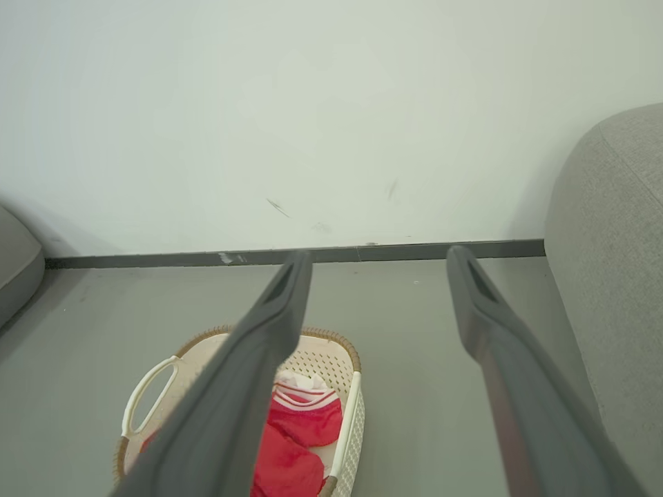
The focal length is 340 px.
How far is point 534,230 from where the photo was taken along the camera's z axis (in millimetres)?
615

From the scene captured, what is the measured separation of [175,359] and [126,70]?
48.4 centimetres

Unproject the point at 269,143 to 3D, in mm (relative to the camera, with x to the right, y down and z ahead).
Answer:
(-110, -190, 622)

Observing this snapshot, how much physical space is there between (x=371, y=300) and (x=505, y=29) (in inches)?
19.71

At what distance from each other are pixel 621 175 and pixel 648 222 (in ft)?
0.23

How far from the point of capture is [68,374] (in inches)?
29.60

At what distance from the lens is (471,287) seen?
0.08 m

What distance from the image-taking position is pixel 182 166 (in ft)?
2.32

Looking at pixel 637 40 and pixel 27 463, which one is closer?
pixel 637 40

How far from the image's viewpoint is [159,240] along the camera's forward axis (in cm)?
90.0

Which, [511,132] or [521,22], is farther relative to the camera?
[511,132]

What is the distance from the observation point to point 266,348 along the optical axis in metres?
0.08

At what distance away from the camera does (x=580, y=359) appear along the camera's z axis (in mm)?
491

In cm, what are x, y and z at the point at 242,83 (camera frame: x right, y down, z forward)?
(-14.3, -26.6, 55.4)

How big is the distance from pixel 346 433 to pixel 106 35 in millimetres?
680

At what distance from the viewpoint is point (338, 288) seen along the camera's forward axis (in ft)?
2.43

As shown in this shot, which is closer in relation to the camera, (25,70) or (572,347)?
(572,347)

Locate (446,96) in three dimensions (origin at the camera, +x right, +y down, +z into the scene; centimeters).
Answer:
(17.1, -22.6, 48.8)

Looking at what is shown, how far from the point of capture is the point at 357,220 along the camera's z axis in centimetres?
70.2

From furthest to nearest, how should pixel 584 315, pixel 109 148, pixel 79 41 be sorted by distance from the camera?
1. pixel 109 148
2. pixel 79 41
3. pixel 584 315

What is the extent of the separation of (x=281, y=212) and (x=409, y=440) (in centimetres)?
48.7

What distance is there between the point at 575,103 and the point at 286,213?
54.1 cm

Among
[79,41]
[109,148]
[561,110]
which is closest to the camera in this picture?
[561,110]
